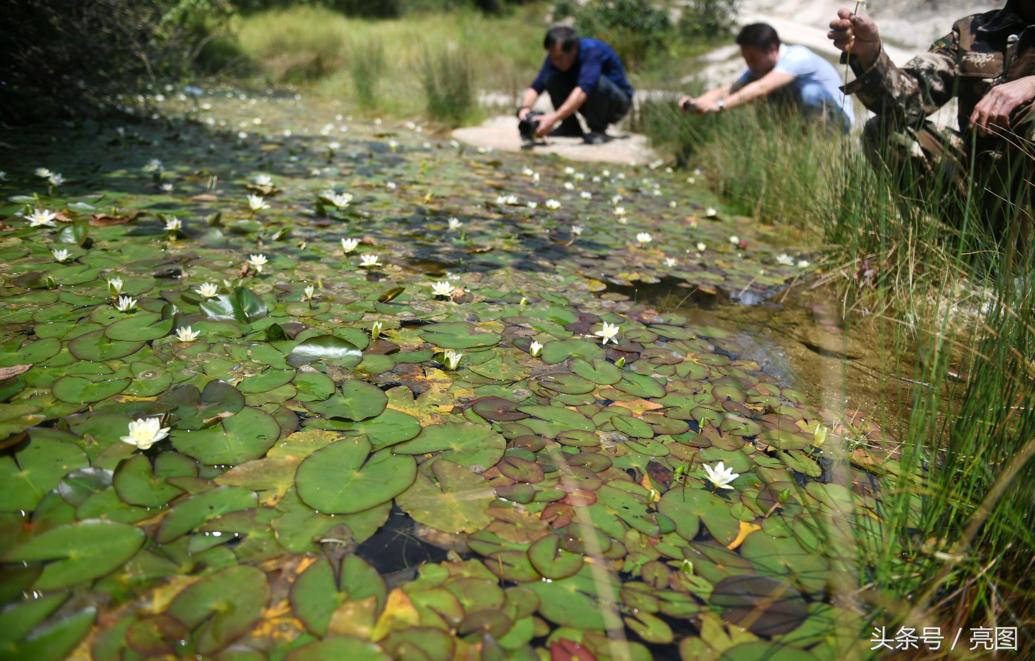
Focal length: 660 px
Query: For the spot at pixel (x=643, y=464) and the man in white shirt near (x=778, y=79), whose distance to the camera is larger?
Result: The man in white shirt near (x=778, y=79).
Query: Camera-to-spot at pixel (x=156, y=519) range? Measure in m.
Result: 1.59 m.
Query: Distance from camera to the spot at pixel (x=124, y=488): does it exceed 4 m? Answer yes or no.
Result: No.
Query: How far is the spot at pixel (x=476, y=560) from me, looking through this camera? Measure in m.
Result: 1.60 m.
Query: Let me check the distance from the spot at pixel (x=124, y=488) to the man in white shirt near (x=778, y=79). Measure in m.
Result: 4.10 m.
